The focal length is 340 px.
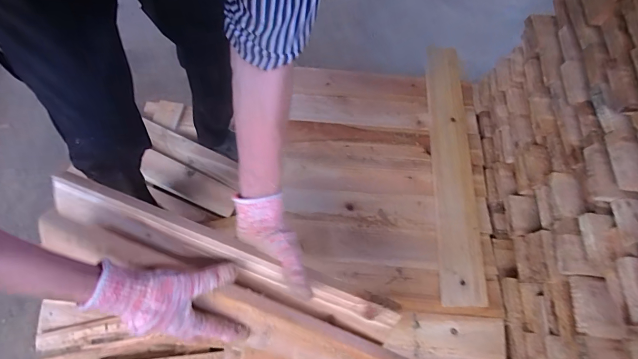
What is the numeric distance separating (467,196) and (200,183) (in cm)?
71.4

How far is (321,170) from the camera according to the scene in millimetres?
748

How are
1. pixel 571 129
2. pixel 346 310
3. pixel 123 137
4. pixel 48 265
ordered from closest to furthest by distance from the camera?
pixel 48 265 → pixel 346 310 → pixel 123 137 → pixel 571 129

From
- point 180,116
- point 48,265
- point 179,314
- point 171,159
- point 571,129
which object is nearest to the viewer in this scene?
point 48,265

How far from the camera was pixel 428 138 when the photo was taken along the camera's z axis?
78.9cm

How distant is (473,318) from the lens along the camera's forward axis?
0.640 m

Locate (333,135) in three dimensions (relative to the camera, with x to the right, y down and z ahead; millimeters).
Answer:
(33, -104, 787)

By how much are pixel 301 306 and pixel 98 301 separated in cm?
22.4

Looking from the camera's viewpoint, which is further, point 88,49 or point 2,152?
point 2,152

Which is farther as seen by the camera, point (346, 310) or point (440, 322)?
point (440, 322)

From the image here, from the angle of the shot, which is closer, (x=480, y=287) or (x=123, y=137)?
(x=123, y=137)

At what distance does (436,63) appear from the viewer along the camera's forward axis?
882mm

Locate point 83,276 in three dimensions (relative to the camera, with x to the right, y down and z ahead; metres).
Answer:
(-0.235, 0.097, 0.333)

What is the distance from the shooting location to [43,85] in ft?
1.358

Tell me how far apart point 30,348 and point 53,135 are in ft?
2.796

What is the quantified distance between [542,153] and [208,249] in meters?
0.596

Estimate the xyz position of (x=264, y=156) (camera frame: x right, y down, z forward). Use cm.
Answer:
(-6.6, -2.7, 40.4)

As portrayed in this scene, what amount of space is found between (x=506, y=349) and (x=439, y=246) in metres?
0.211

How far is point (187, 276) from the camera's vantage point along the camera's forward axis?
38.2cm

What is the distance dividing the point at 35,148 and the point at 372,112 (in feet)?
4.842

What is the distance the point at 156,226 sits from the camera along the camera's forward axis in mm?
435

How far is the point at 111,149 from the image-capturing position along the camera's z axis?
18.29 inches

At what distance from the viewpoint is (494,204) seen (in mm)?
739
